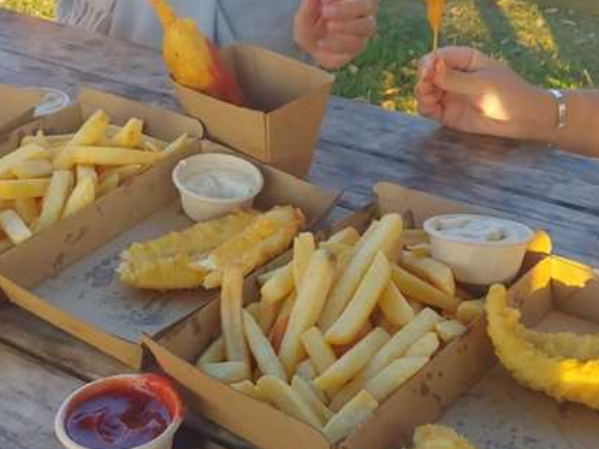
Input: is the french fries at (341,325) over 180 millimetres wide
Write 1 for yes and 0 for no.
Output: 0
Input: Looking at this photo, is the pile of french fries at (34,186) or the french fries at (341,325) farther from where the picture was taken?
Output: the pile of french fries
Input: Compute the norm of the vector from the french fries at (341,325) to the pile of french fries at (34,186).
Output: 267 millimetres
